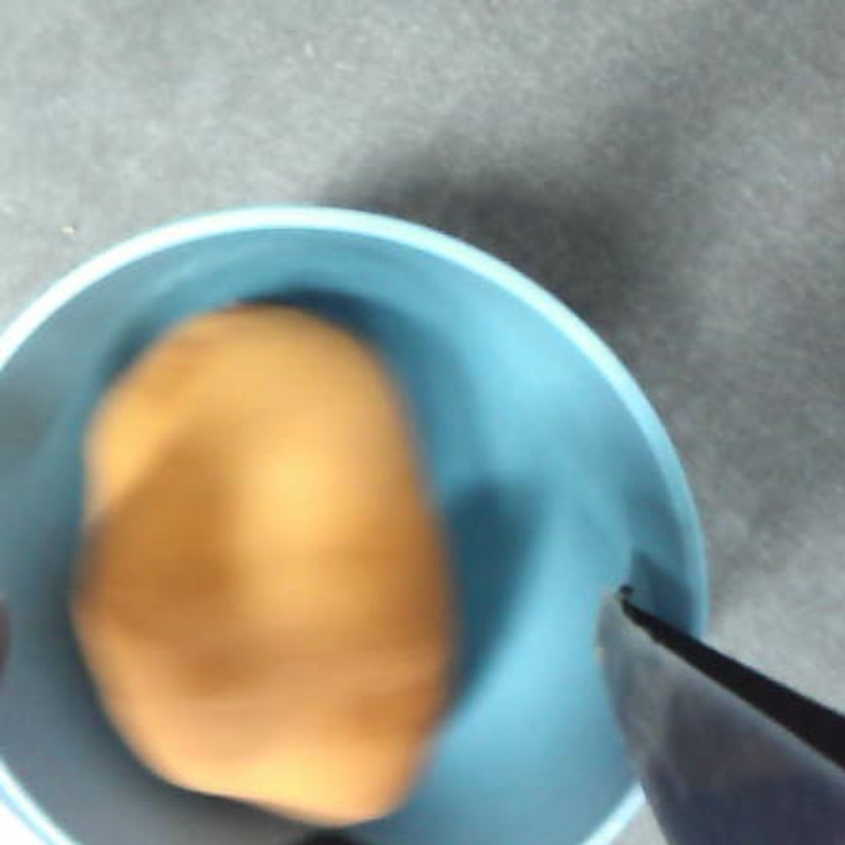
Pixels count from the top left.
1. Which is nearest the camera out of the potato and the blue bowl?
The potato.
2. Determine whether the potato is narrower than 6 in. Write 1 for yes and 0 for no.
1
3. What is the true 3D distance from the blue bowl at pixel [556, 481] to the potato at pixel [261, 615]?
About 2.5 in.
